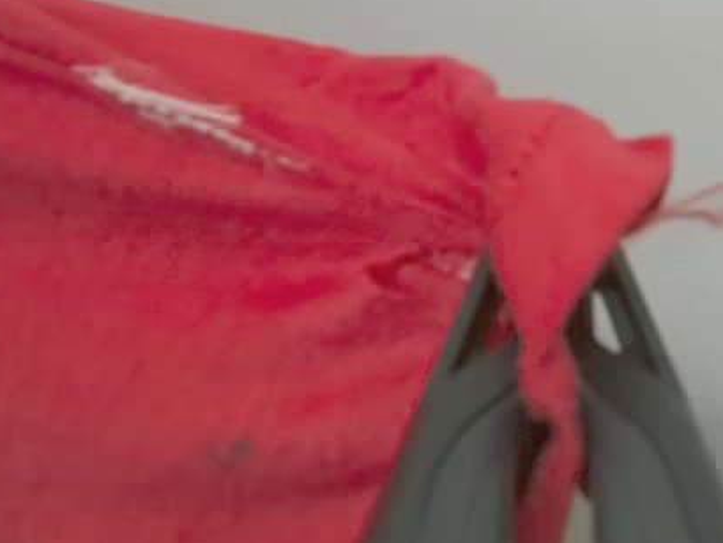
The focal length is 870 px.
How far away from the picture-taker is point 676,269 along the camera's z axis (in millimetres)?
497

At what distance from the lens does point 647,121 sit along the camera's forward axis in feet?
1.44

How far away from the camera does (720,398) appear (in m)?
0.56

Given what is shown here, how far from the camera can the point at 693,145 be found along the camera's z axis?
17.30 inches

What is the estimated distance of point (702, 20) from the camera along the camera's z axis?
39.4 centimetres
